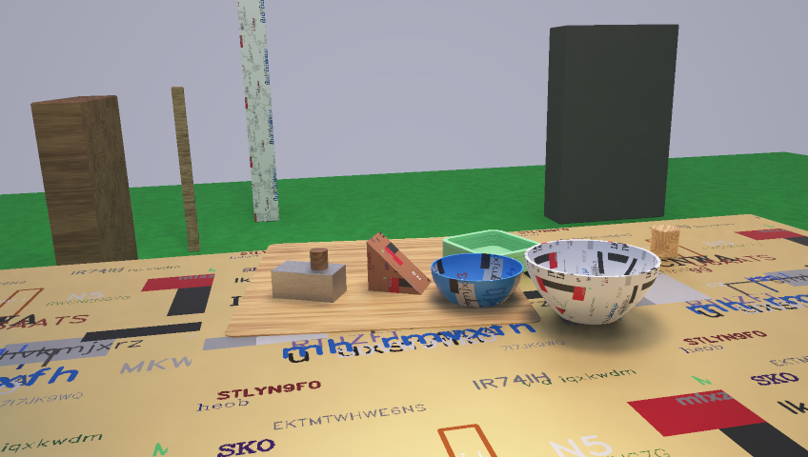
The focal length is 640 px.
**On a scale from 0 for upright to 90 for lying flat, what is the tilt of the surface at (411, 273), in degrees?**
47

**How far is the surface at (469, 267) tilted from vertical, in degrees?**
23

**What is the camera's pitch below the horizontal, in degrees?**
14

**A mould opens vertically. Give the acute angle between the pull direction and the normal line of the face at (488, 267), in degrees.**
68

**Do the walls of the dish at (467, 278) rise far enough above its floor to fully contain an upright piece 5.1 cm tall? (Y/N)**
N

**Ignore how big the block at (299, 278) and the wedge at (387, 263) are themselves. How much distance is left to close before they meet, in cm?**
2.2

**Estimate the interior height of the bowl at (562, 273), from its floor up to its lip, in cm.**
4.8

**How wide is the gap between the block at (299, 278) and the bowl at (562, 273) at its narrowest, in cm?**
17.9

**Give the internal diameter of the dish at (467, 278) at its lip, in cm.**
8.6

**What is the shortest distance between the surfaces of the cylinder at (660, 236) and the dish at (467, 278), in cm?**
20.6

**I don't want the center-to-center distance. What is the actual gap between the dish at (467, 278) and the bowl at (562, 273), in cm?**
1.1

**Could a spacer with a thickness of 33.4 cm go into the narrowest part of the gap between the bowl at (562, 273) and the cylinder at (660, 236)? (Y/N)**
N

